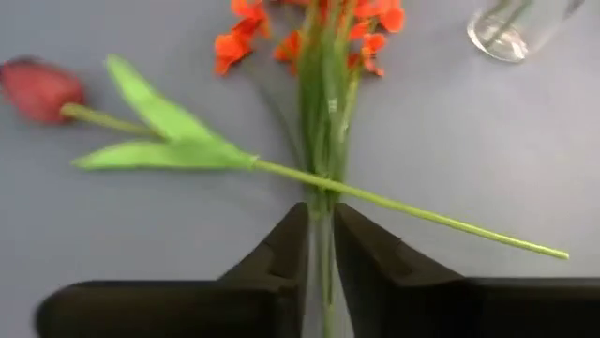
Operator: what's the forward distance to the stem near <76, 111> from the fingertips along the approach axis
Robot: 8.2 centimeters
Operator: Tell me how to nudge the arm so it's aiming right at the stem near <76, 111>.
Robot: left by 14.2 centimeters and up by 2.3 centimeters
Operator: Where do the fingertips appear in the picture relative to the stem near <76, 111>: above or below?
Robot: below
